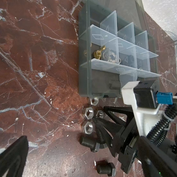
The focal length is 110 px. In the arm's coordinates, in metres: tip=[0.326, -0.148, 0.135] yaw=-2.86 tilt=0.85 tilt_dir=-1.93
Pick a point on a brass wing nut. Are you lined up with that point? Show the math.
Brass wing nut: pixel (98, 52)
Going straight down, the gripper lands at: (42, 122)
Error right in the picture ~ 0.122 m
Error up in the picture ~ 0.149 m
Picture right, in the arm's axes = (cos(yaw), sin(yaw)) = (cos(-2.86), sin(-2.86)) = (-0.961, -0.278)
Picture up, in the arm's axes = (-sin(yaw), cos(yaw)) = (0.278, -0.961)
Move = error right * picture right + error up * picture up = 0.122 * (-0.961, -0.278) + 0.149 * (0.278, -0.961) = (-0.076, -0.177) m
Goal = tip + move = (0.326, -0.148) + (-0.076, -0.177) = (0.250, -0.325) m
Distance to move = sqrt((-0.076)**2 + (-0.177)**2) = 0.193 m
Lined up (within 0.02 m)? 0.193 >= 0.02, so no
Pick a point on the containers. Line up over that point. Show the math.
Containers: pixel (125, 33)
Going straight down, the gripper lands at: (42, 122)
Error right in the picture ~ 0.206 m
Error up in the picture ~ 0.218 m
Picture right, in the arm's axes = (cos(yaw), sin(yaw)) = (cos(-2.86), sin(-2.86)) = (-0.961, -0.278)
Picture up, in the arm's axes = (-sin(yaw), cos(yaw)) = (0.278, -0.961)
Move = error right * picture right + error up * picture up = 0.206 * (-0.961, -0.278) + 0.218 * (0.278, -0.961) = (-0.137, -0.267) m
Goal = tip + move = (0.326, -0.148) + (-0.137, -0.267) = (0.189, -0.415) m
Distance to move = sqrt((-0.137)**2 + (-0.267)**2) = 0.300 m
Lined up to begin with (within 0.02 m)? 0.300 >= 0.02, so no
